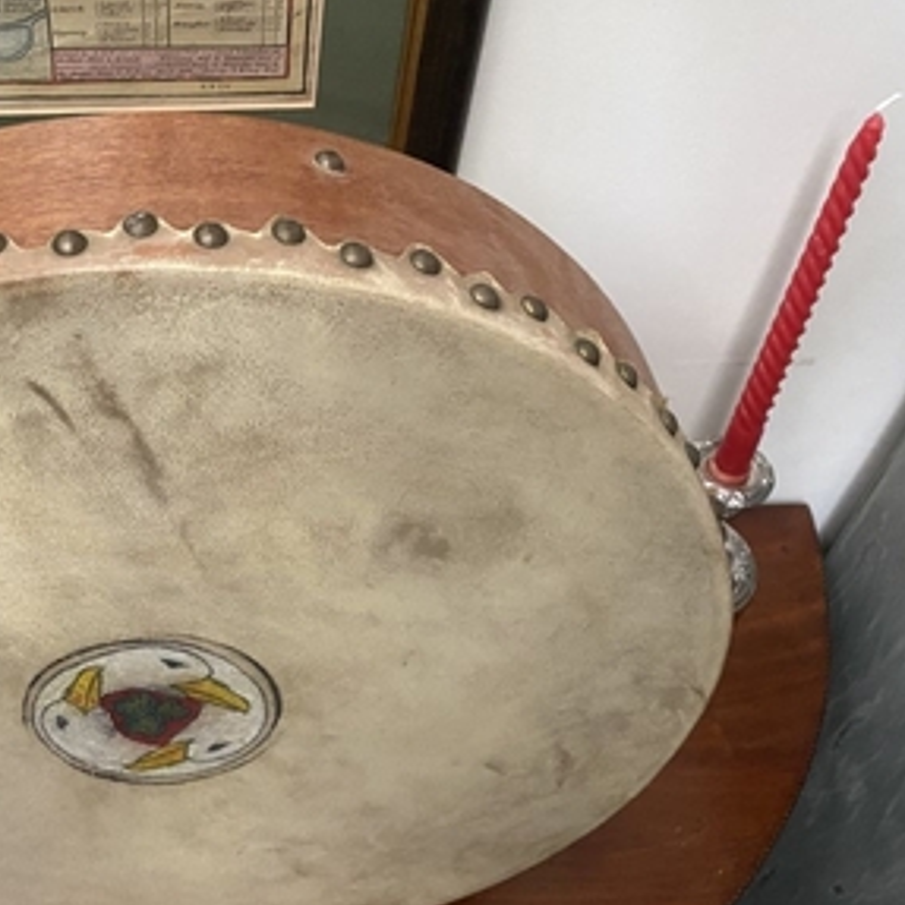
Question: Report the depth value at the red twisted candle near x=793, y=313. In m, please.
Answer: 1.059m.

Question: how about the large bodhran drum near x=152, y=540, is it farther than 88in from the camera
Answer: No.

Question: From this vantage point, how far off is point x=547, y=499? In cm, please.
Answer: 89.6cm.

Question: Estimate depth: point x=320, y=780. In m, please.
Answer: 1.065m.

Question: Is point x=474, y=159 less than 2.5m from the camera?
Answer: Yes.

